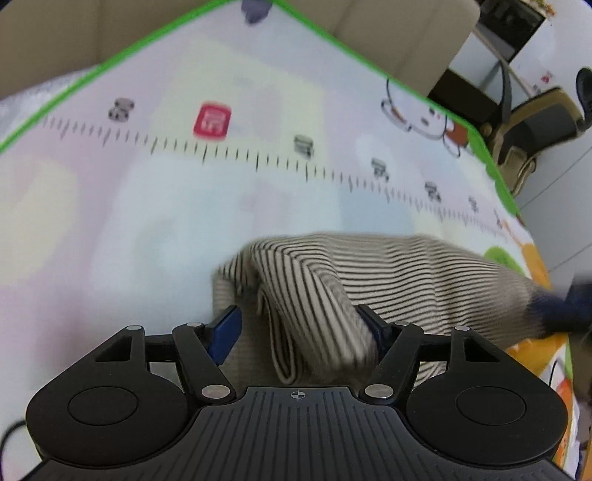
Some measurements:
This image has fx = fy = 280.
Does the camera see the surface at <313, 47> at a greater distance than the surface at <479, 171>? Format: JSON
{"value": false}
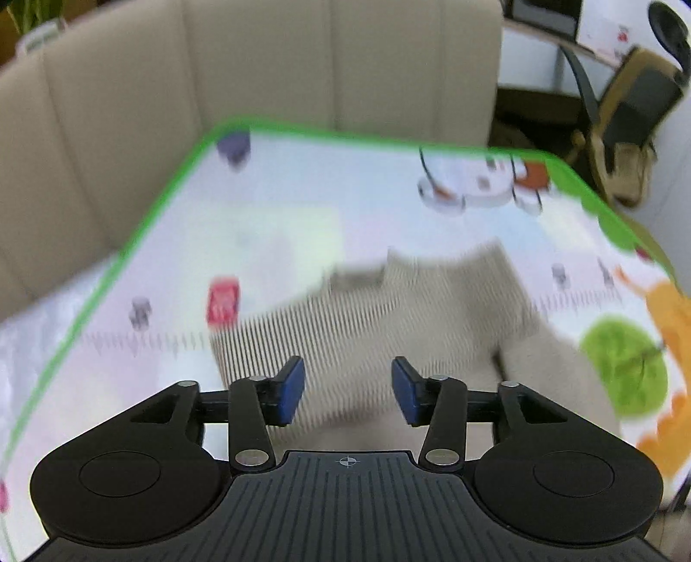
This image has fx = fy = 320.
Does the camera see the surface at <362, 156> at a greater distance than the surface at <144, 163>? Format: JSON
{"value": true}
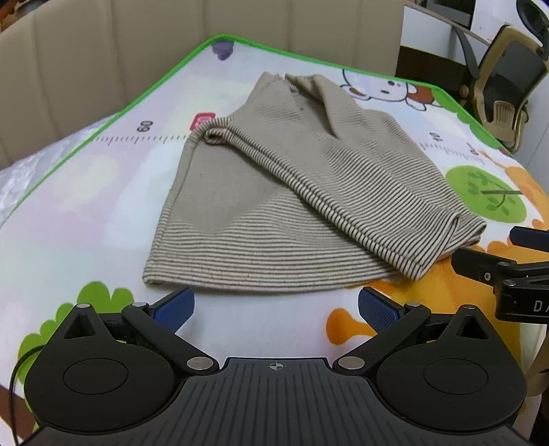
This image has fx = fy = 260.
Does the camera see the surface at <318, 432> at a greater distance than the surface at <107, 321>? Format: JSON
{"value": false}
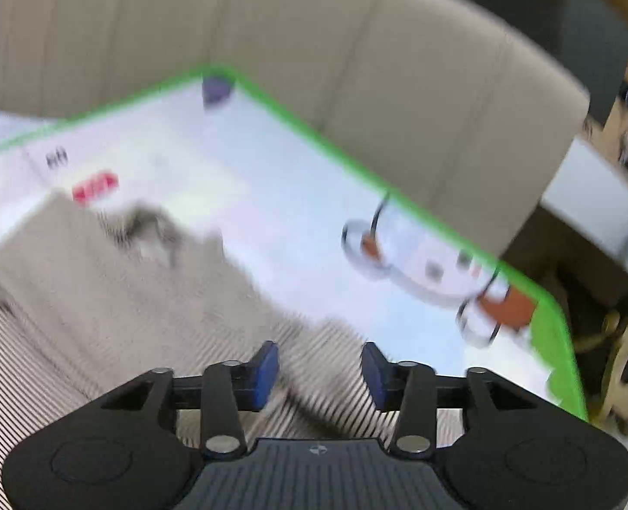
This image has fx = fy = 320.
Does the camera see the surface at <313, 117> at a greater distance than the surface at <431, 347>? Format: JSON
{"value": true}
